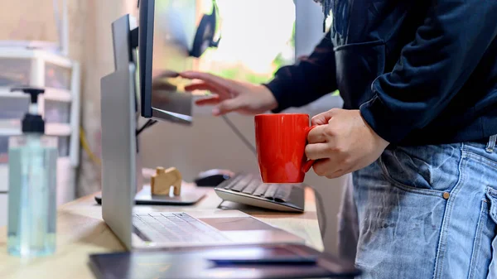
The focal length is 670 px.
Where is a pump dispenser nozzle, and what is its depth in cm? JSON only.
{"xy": [32, 115], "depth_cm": 82.3}
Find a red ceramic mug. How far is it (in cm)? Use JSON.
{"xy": [282, 146], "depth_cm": 97.0}
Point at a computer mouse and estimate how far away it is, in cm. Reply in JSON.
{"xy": [213, 177], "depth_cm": 160.2}
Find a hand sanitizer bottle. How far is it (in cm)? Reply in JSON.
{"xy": [32, 186], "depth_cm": 82.3}
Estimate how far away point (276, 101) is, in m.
1.442
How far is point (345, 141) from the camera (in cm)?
95.0
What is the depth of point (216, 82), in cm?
145.4
